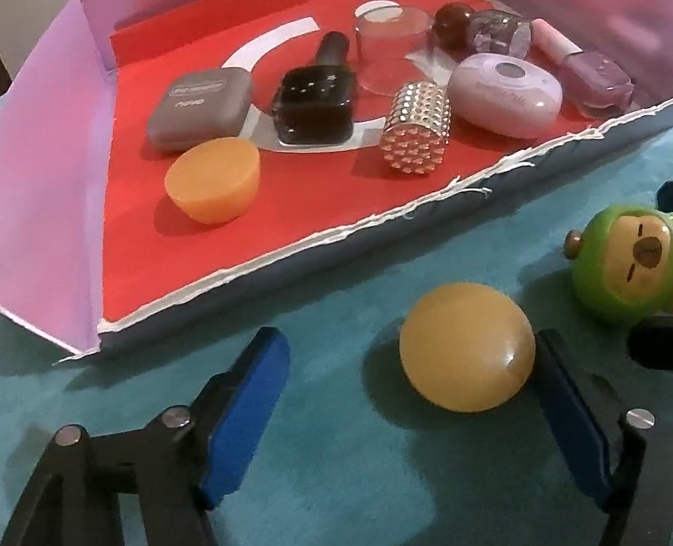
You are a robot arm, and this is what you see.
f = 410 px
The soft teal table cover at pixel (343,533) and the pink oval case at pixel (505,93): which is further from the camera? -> pink oval case
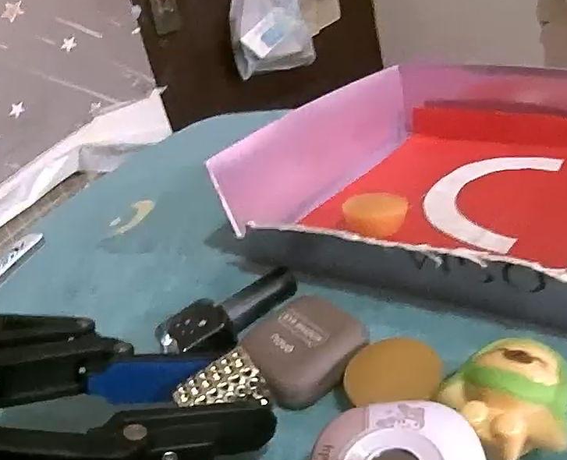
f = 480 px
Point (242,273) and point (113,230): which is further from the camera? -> point (113,230)
